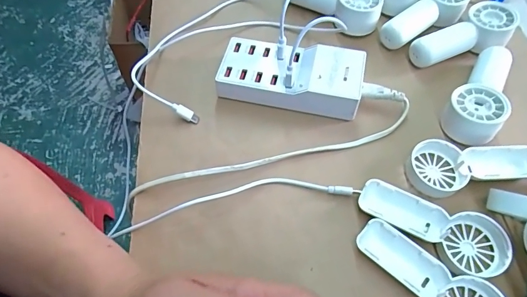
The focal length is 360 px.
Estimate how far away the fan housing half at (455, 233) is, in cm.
28.5
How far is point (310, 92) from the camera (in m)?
0.335
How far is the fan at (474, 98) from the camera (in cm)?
33.8
